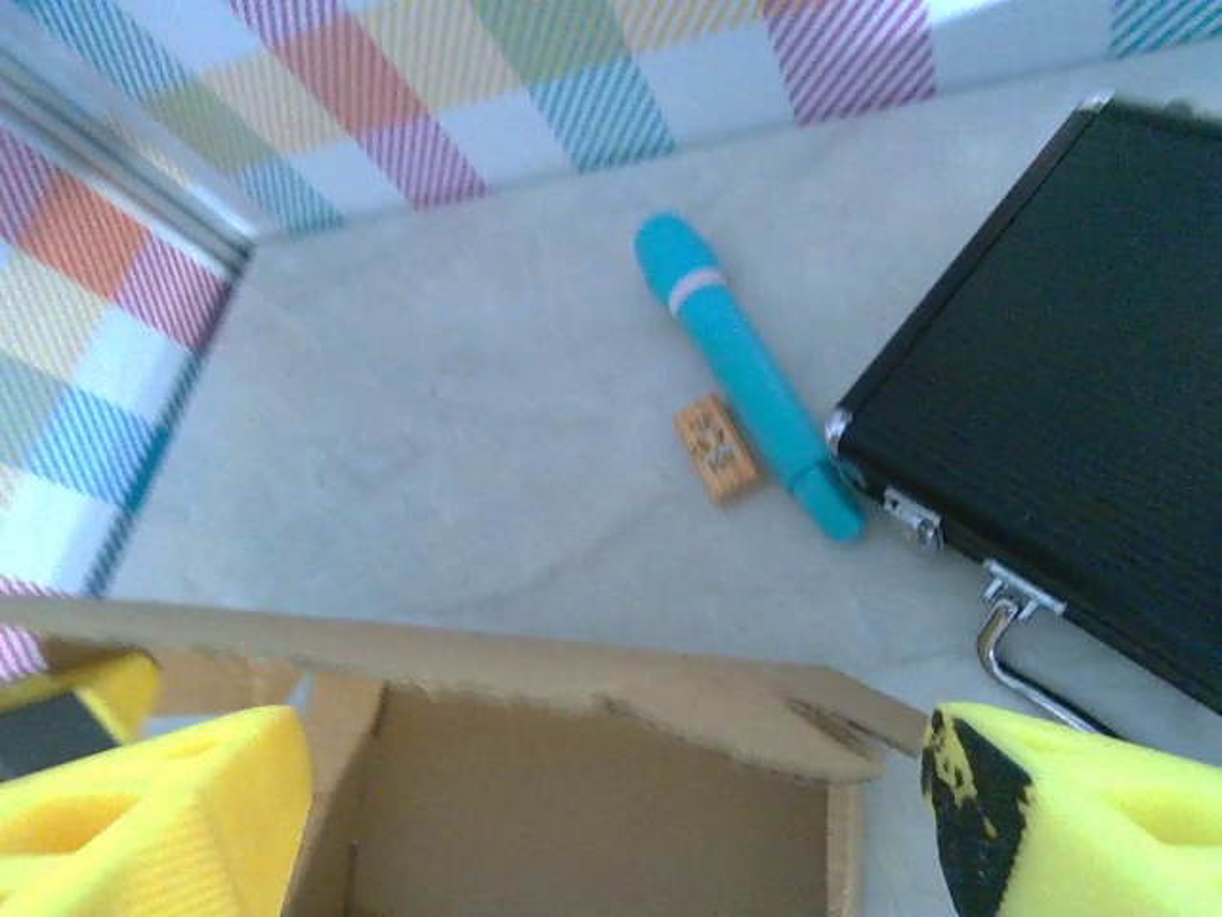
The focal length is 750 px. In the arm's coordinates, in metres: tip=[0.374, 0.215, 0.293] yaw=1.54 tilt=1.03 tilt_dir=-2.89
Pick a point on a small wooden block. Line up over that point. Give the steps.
Small wooden block: pixel (718, 453)
Spot straight below the gripper: (897, 832)
Error right in the picture ≈ -0.057 m
Error up in the picture ≈ 0.188 m
Picture right, in the arm's axes = (cos(yaw), sin(yaw)) = (cos(1.54), sin(1.54)) = (0.031, 1.000)
Picture up, in the arm's axes = (-sin(yaw), cos(yaw)) = (-1.000, 0.031)
Move = error right × picture right + error up × picture up = -0.057 × (0.031, 1.000) + 0.188 × (-1.000, 0.031) = (-0.190, -0.051) m
Goal = tip + move = (0.374, 0.215) + (-0.190, -0.051) = (0.184, 0.164) m
Distance to move = √((-0.190)² + (-0.051)²) = 0.197 m
Already lined up (within 0.02 m)? 0.197 ≥ 0.02, so no
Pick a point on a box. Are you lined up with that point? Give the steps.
Box: pixel (503, 774)
Spot straight below the gripper: (897, 832)
Error right in the picture ≈ -0.198 m
Error up in the picture ≈ 0.034 m
Picture right, in the arm's axes = (cos(yaw), sin(yaw)) = (cos(1.54), sin(1.54)) = (0.031, 1.000)
Picture up, in the arm's axes = (-sin(yaw), cos(yaw)) = (-1.000, 0.031)
Move = error right × picture right + error up × picture up = -0.198 × (0.031, 1.000) + 0.034 × (-1.000, 0.031) = (-0.040, -0.197) m
Goal = tip + move = (0.374, 0.215) + (-0.040, -0.197) = (0.334, 0.018) m
Distance to move = √((-0.040)² + (-0.197)²) = 0.201 m
Lined up (within 0.02 m)? 0.201 ≥ 0.02, so no
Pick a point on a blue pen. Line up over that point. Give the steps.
Blue pen: pixel (676, 258)
Spot straight below the gripper: (897, 832)
Error right in the picture ≈ -0.062 m
Error up in the picture ≈ 0.307 m
Picture right, in the arm's axes = (cos(yaw), sin(yaw)) = (cos(1.54), sin(1.54)) = (0.031, 1.000)
Picture up, in the arm's axes = (-sin(yaw), cos(yaw)) = (-1.000, 0.031)
Move = error right × picture right + error up × picture up = -0.062 × (0.031, 1.000) + 0.307 × (-1.000, 0.031) = (-0.309, -0.052) m
Goal = tip + move = (0.374, 0.215) + (-0.309, -0.052) = (0.065, 0.163) m
Distance to move = √((-0.309)² + (-0.052)²) = 0.313 m
Already lined up (within 0.02 m)? 0.313 ≥ 0.02, so no
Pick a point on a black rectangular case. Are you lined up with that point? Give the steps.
Black rectangular case: pixel (1033, 421)
Spot straight below the gripper: (897, 832)
Error right in the picture ≈ 0.086 m
Error up in the picture ≈ 0.141 m
Picture right, in the arm's axes = (cos(yaw), sin(yaw)) = (cos(1.54), sin(1.54)) = (0.031, 1.000)
Picture up, in the arm's axes = (-sin(yaw), cos(yaw)) = (-1.000, 0.031)
Move = error right × picture right + error up × picture up = 0.086 × (0.031, 1.000) + 0.141 × (-1.000, 0.031) = (-0.138, 0.090) m
Goal = tip + move = (0.374, 0.215) + (-0.138, 0.090) = (0.236, 0.305) m
Distance to move = √((-0.138)² + 0.090²) = 0.165 m
Lined up (within 0.02 m)? 0.165 ≥ 0.02, so no
